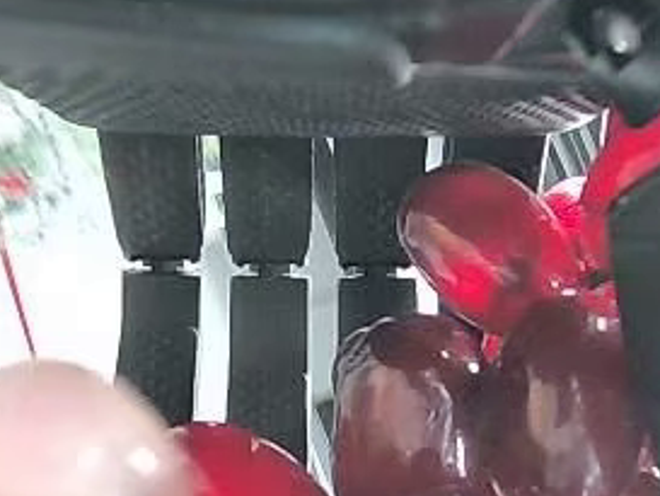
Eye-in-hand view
Tell me the distance from the viewpoint to the spot at pixel 155,293. Use a full sentence. The spot at pixel 155,293 lies at roughly 12.9 cm from the camera.
How far away does the spot at pixel 146,330 sit from the point where this was shot? Use a full sentence. The depth of the spot at pixel 146,330 is 12.8 cm.
How far from the camera would you say the spot at pixel 168,97 is? Use a full sentence. Along the camera's viewing axis, the spot at pixel 168,97 is 7.2 cm out.
